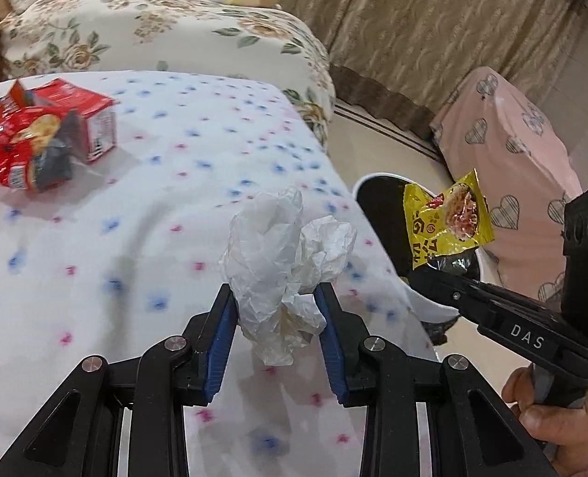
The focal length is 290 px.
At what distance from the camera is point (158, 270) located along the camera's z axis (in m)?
0.150

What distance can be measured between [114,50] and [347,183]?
1050 millimetres

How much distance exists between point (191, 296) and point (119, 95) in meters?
0.249

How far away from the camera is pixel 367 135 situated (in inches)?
64.78

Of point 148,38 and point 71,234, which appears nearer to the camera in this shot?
point 71,234

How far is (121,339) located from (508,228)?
1616 millimetres

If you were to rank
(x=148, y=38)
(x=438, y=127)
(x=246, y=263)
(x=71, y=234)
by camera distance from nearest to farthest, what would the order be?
(x=246, y=263), (x=71, y=234), (x=148, y=38), (x=438, y=127)

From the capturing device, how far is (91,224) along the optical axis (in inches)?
5.82

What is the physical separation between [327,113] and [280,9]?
2.324 feet

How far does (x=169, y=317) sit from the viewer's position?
137 mm

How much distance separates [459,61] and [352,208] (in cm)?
200.7

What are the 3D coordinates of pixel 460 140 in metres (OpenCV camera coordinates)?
(1.111, -0.616, 1.567)

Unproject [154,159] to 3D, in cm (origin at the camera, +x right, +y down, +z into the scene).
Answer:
(-11.1, -6.3, 20.3)

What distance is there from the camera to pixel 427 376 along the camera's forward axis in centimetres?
7.0

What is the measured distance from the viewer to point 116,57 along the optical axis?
642mm

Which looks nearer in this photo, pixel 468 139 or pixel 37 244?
pixel 37 244

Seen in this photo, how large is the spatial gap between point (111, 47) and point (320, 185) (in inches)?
35.81

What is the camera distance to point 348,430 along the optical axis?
132 mm

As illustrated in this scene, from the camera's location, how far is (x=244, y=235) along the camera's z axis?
4.16 inches

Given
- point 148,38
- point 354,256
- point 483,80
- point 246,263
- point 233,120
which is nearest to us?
point 246,263

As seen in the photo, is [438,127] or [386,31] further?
[438,127]

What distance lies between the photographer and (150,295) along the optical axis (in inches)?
5.49

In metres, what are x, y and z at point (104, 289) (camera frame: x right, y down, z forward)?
(-0.103, 0.030, 0.129)
